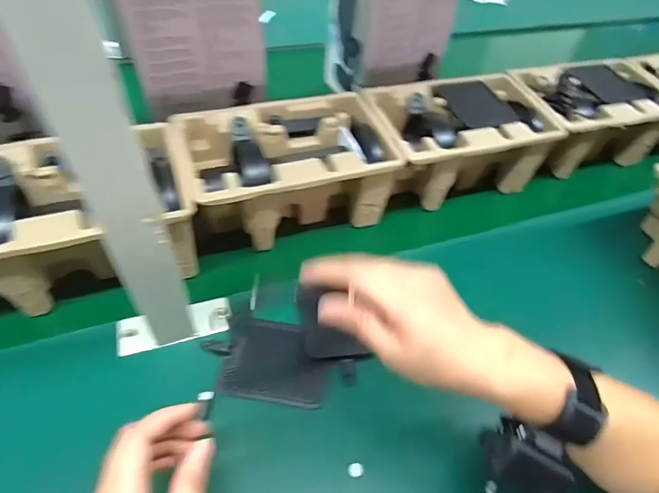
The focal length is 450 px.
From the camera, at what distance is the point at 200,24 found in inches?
20.44

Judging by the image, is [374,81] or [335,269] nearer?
[335,269]

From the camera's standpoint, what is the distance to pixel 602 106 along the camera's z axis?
0.587 metres

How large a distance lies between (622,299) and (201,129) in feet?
1.816

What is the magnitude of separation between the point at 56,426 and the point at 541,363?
431 mm

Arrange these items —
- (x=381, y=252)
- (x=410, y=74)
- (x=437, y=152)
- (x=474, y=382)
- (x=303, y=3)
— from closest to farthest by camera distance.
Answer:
1. (x=474, y=382)
2. (x=437, y=152)
3. (x=381, y=252)
4. (x=410, y=74)
5. (x=303, y=3)

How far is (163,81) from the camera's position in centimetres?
53.0

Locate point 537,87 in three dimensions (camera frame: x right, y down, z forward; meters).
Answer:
(0.303, -0.231, 0.629)

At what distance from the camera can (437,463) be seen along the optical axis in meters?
0.422

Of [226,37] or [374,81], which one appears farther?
[374,81]

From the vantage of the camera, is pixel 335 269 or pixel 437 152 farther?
pixel 437 152

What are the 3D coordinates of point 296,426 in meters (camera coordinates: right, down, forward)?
(-0.032, 0.178, 0.442)

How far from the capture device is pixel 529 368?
0.289m

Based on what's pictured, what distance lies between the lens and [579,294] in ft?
1.891

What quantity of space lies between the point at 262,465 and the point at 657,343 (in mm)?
473

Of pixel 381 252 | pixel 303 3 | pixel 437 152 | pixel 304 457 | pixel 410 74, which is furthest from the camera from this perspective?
pixel 303 3

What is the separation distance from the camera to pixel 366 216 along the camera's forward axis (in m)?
0.542

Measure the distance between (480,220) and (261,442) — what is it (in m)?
0.412

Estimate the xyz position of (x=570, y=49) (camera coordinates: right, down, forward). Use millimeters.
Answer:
(1286, -1053, 2299)

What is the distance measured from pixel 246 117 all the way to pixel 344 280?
0.973 feet

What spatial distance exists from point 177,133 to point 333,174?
0.558 ft

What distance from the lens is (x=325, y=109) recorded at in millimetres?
546

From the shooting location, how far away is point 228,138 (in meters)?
0.515
